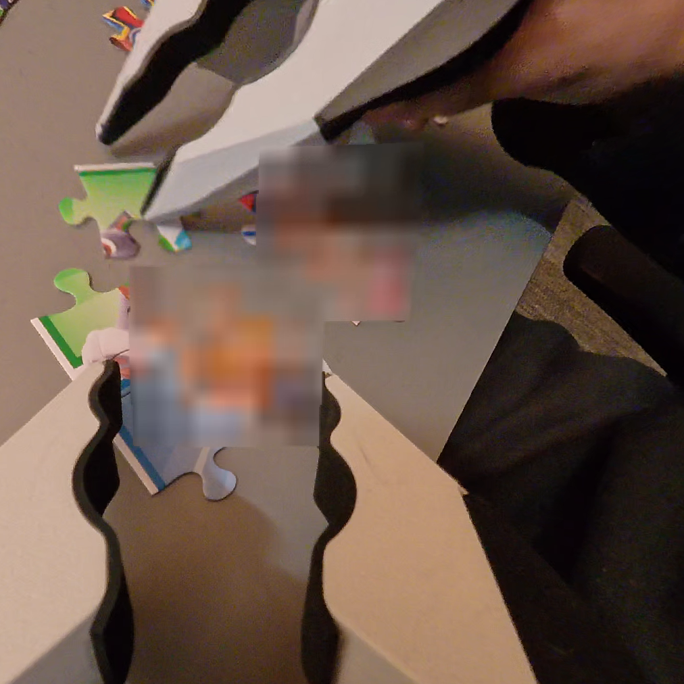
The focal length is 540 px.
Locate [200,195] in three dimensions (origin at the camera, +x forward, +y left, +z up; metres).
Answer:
(0.179, 0.048, 0.045)

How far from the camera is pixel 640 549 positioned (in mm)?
187

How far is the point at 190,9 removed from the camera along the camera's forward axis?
176 mm

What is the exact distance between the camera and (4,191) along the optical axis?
168 mm

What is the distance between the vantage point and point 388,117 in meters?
0.210

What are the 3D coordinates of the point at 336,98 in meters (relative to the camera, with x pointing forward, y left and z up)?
(0.165, 0.005, 0.064)

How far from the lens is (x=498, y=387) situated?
10.87 inches

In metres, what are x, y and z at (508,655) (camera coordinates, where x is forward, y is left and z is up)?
(0.068, -0.020, -0.039)

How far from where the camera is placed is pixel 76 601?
0.204 feet

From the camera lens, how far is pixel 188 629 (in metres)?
0.124

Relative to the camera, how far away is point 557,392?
11.37 inches

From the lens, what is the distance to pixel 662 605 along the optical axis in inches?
6.75
